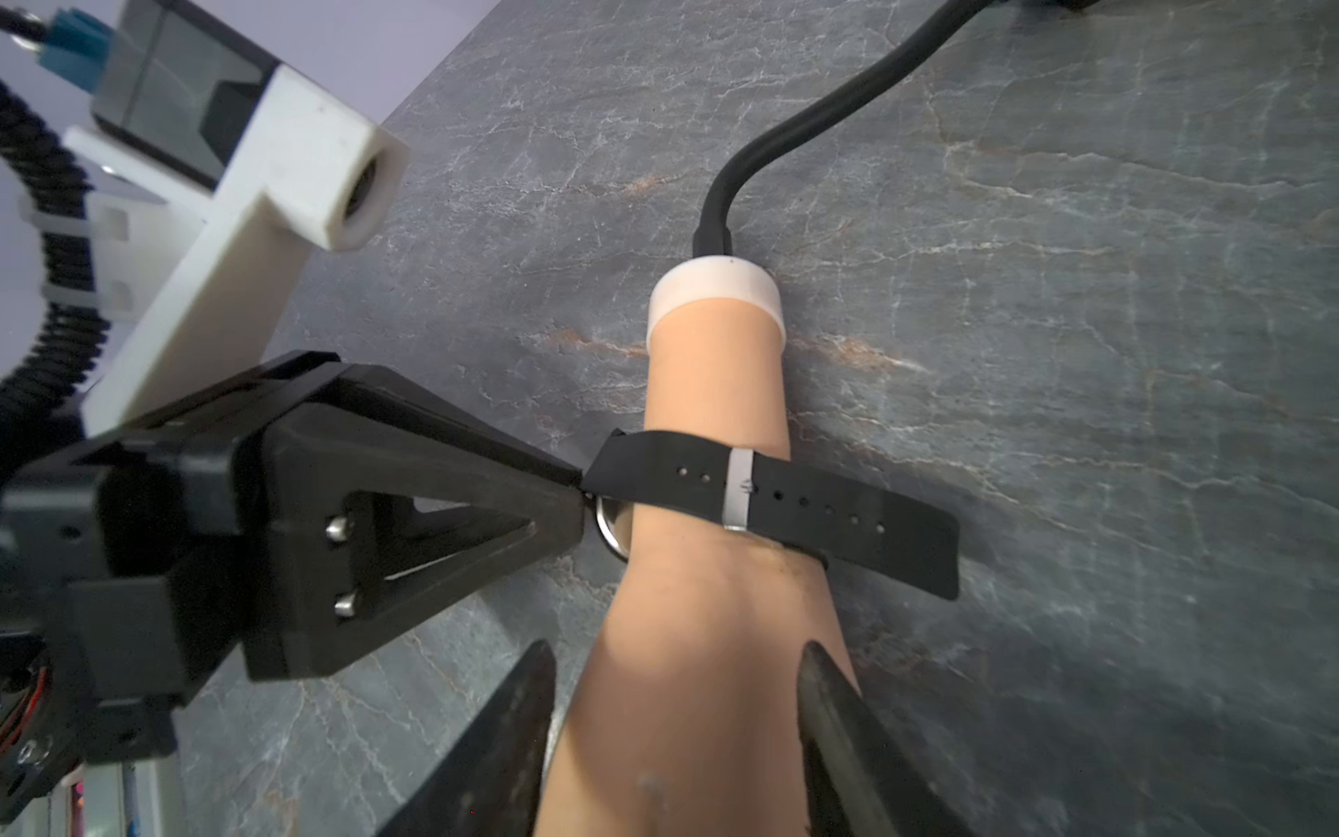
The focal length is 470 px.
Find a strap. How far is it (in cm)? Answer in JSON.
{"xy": [820, 513], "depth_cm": 10.7}
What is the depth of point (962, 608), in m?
0.125
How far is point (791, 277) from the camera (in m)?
0.197
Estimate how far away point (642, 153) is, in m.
0.282
